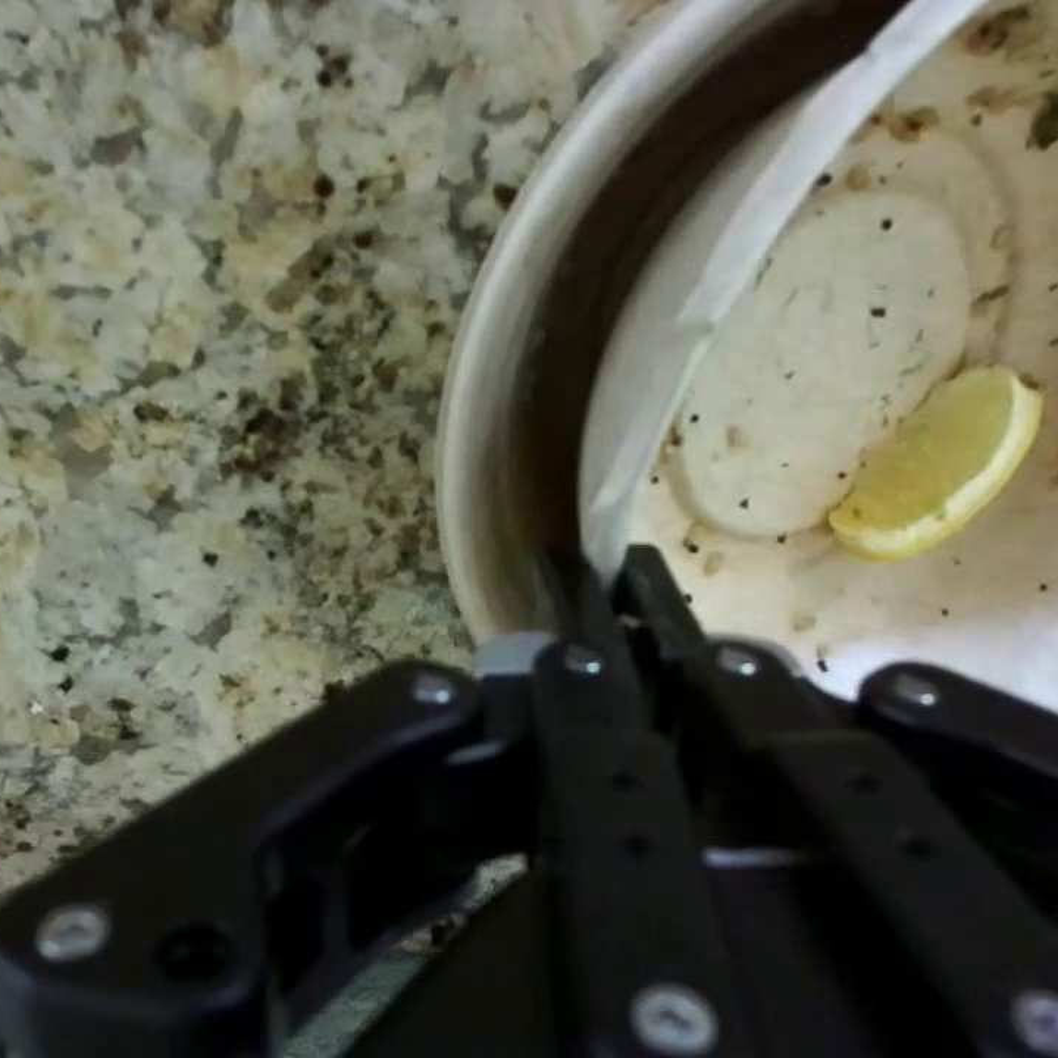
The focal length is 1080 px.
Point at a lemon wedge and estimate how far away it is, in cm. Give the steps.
Pixel: (939, 463)
Edge pixels: (853, 553), (1024, 382)
Size in pixels = sqrt((1024 - 853)^2 + (553 - 382)^2) = 242 px
Physical size ≈ 5.5 cm
Distance = focal length * physical size / size in pixels = 1080 * 5.5 / 242 = 24.5 cm
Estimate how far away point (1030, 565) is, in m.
0.264
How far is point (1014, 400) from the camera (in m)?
0.249
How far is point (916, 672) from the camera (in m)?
0.124
